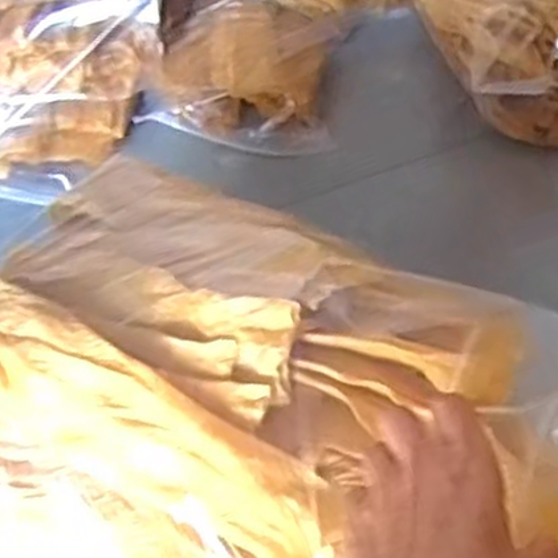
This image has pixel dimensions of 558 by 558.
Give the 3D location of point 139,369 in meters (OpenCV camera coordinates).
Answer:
(-0.086, 0.056, 0.597)

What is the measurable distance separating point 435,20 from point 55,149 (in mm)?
483

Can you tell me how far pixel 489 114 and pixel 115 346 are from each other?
0.590 metres

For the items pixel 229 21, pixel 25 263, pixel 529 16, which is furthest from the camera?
pixel 229 21

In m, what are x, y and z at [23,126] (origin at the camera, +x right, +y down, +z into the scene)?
(-0.293, -0.175, 1.102)

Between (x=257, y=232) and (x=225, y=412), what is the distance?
15.7 cm

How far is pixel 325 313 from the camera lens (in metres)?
0.607

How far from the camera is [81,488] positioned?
0.630 meters

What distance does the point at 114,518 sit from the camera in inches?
24.50

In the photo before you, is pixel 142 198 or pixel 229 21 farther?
pixel 229 21

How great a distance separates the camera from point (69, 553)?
67.4cm

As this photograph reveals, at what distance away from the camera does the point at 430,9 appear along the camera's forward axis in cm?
117.2

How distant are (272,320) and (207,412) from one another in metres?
0.067

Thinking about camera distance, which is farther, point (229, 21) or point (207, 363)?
point (229, 21)

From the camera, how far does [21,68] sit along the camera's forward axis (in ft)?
3.554

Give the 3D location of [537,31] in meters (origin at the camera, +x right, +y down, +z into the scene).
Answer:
(0.281, -0.269, 1.022)

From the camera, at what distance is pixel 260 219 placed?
697 mm

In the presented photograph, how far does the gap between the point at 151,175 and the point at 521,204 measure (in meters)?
0.488

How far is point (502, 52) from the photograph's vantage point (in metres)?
0.986

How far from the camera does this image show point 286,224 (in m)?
0.680

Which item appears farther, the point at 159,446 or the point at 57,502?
the point at 57,502

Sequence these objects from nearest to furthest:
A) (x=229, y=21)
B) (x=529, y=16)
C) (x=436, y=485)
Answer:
1. (x=436, y=485)
2. (x=529, y=16)
3. (x=229, y=21)
